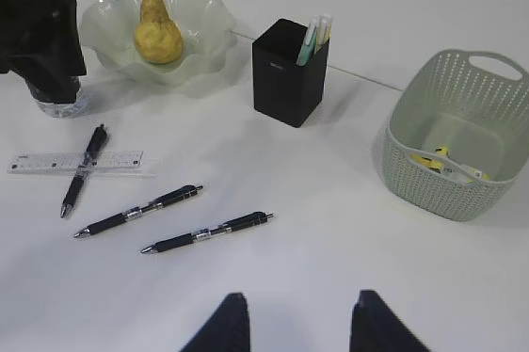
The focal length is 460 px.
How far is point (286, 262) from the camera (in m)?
0.503
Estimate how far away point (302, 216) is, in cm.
54.1
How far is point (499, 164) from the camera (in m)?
0.603
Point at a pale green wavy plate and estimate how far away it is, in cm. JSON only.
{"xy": [208, 27], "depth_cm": 72.4}
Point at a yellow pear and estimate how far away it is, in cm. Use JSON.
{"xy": [156, 35], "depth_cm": 64.9}
